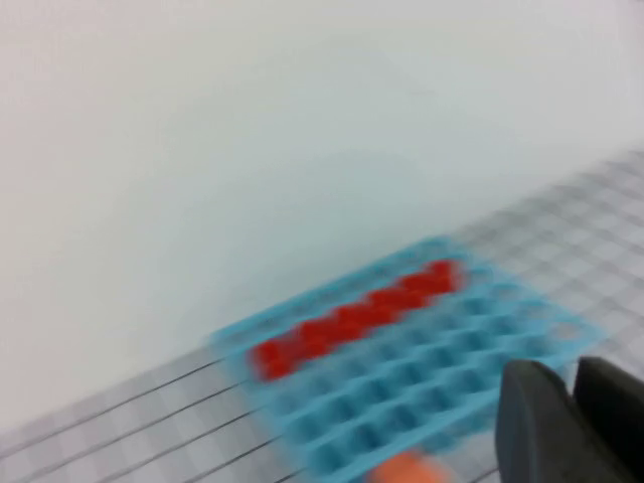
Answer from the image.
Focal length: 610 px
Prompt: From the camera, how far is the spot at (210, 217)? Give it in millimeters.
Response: 572 mm

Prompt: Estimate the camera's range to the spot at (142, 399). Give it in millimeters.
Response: 572 mm

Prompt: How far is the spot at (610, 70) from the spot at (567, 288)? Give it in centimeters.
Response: 31.5 cm

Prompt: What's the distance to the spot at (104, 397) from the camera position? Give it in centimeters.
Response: 58.0 cm

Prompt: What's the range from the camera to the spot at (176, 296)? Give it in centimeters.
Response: 59.1 cm

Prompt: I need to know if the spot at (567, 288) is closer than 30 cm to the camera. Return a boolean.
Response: False

